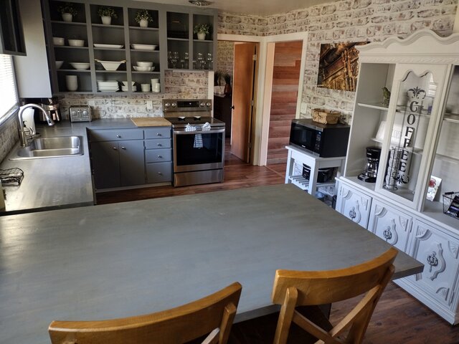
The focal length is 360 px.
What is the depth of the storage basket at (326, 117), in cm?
407.6
